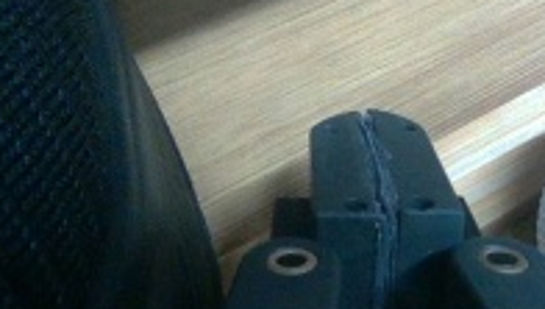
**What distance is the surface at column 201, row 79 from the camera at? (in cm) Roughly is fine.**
14 centimeters, roughly.

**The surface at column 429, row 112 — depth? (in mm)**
Roughly 132 millimeters.

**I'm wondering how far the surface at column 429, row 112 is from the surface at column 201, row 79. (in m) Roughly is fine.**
Straight line: 0.05 meters.

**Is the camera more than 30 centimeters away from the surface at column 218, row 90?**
No.

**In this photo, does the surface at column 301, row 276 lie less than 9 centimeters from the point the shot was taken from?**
Yes.

